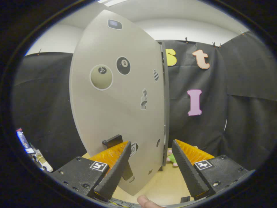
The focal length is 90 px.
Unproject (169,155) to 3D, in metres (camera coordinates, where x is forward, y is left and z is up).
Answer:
(0.657, -0.252, -0.497)

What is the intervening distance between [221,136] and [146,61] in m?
1.266

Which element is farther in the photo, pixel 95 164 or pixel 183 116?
pixel 183 116

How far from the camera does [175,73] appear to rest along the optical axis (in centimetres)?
87.5

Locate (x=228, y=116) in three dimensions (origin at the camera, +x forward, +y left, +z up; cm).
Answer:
(67.7, -99.3, -14.4)

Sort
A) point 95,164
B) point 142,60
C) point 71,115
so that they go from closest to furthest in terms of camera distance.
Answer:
point 95,164
point 142,60
point 71,115

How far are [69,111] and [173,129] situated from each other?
1.288 m

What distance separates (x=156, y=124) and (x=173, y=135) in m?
0.763

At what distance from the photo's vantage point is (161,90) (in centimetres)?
38.9

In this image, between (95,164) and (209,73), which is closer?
(95,164)

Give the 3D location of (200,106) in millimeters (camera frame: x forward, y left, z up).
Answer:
(844, -643, -24)

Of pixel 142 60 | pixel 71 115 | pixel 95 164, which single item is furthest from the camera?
pixel 71 115

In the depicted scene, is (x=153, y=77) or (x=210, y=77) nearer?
(x=153, y=77)

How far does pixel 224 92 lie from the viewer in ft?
2.352

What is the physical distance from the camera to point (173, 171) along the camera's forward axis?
1.624 feet

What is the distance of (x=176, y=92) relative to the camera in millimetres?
901

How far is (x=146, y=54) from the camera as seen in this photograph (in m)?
0.283

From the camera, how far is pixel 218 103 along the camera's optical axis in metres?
0.763

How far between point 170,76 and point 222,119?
32.61 inches

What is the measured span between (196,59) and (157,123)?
3.100 feet

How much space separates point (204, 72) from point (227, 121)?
27.08 inches

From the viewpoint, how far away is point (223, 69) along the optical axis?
67.4cm

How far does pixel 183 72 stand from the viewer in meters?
0.848
